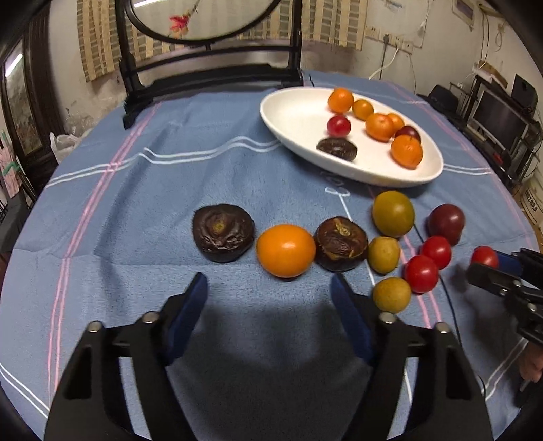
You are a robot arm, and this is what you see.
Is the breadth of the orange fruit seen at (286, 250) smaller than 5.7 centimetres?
Yes.
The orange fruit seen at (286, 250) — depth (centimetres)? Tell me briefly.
The orange fruit seen at (286, 250) has a depth from the camera of 12.2 centimetres.
